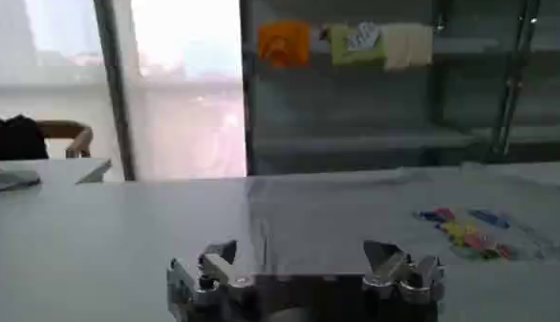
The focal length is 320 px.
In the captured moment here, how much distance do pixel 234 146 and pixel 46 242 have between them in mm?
1334

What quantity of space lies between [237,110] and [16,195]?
1.193 meters

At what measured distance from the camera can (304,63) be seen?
3.607 feet

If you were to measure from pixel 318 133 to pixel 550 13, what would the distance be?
4.297 ft

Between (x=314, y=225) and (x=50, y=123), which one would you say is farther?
(x=50, y=123)

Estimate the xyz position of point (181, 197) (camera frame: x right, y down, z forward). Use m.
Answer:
(-0.183, 0.067, 0.580)

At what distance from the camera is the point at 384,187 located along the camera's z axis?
2.009ft

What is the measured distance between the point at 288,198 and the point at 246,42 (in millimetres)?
1104

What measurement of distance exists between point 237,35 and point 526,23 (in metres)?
1.169

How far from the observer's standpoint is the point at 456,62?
1.413 meters

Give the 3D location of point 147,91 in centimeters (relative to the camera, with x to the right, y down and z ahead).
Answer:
(-70.3, -37.0, 167.1)

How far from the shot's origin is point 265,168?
1579 mm

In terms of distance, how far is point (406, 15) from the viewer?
1.497m

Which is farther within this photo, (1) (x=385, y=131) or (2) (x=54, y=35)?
(2) (x=54, y=35)

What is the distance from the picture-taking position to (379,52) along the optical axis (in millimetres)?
1121

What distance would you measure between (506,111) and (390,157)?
571 millimetres

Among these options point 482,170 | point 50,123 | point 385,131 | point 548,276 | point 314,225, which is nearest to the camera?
point 548,276

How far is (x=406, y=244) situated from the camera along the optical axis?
1.401ft

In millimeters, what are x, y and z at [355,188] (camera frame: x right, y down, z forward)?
(145, 54, 609)

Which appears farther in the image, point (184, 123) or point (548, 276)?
point (184, 123)

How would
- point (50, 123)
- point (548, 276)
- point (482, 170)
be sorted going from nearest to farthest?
1. point (548, 276)
2. point (482, 170)
3. point (50, 123)

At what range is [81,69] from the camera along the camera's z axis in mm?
1622

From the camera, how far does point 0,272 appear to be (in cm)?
38.6
